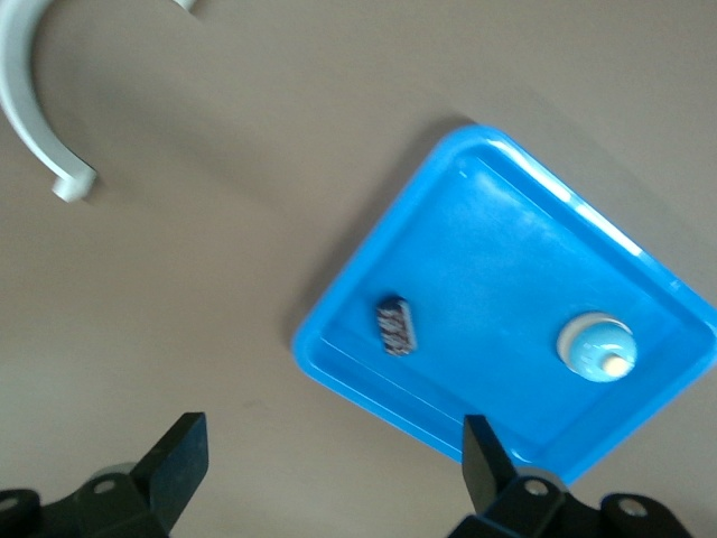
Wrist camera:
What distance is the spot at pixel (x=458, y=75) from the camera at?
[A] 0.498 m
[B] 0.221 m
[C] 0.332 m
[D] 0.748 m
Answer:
C
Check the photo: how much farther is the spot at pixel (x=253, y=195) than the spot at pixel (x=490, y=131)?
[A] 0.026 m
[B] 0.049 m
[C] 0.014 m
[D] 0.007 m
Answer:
B
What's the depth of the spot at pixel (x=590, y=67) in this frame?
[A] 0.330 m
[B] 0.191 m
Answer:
A
